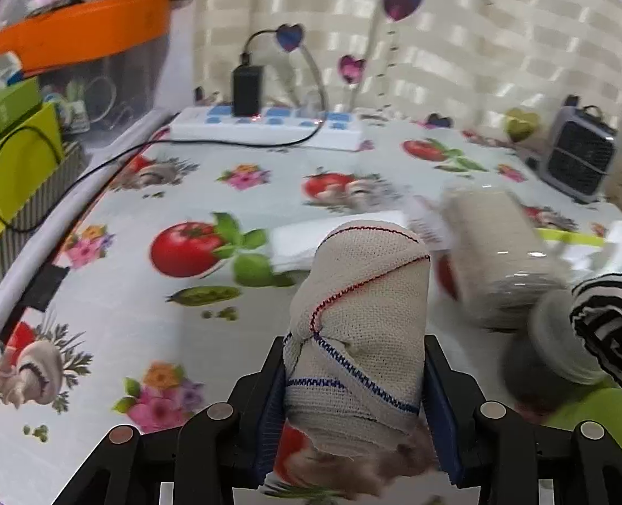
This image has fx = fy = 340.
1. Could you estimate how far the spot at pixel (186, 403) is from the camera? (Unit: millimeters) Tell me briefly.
Maybe 184 millimetres.
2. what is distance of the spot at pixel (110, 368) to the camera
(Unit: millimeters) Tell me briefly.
Roughly 193 millimetres from the viewpoint.
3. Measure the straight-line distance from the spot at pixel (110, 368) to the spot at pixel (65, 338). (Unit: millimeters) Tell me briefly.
52 millimetres or so.
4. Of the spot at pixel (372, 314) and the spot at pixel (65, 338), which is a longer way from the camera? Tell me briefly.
The spot at pixel (65, 338) is further.
